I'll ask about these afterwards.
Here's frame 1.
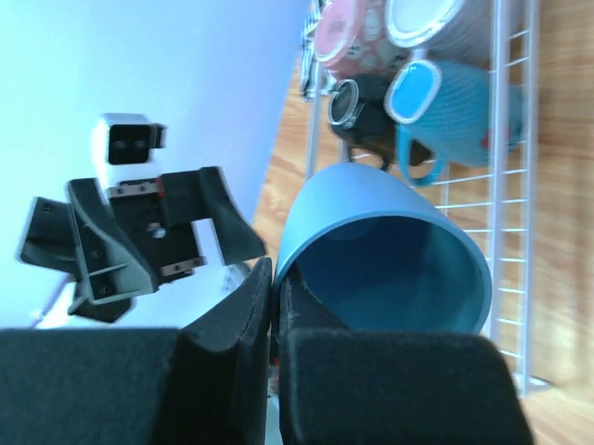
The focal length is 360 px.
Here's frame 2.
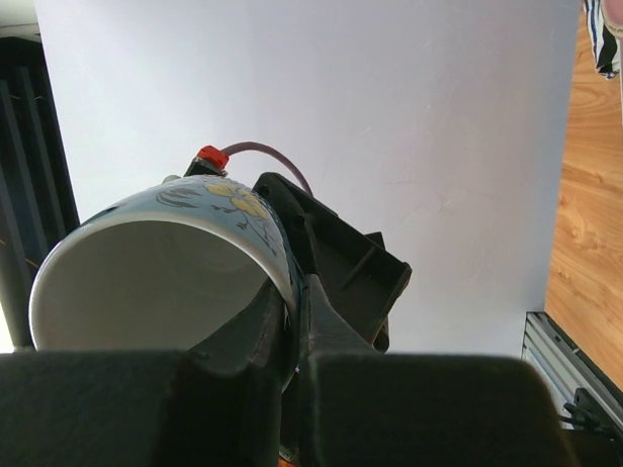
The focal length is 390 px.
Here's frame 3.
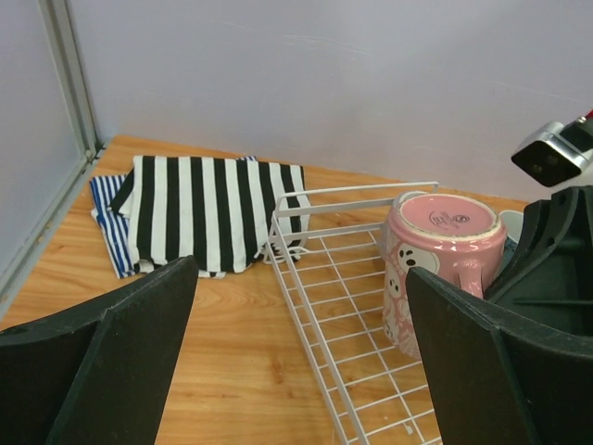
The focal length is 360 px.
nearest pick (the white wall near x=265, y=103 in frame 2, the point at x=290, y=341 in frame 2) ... the point at x=290, y=341 in frame 2
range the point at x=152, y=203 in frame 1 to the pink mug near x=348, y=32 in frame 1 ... 25.8 cm
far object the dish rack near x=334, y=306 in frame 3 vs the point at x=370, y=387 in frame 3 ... the dish rack near x=334, y=306 in frame 3
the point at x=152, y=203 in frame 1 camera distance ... 33.4 cm
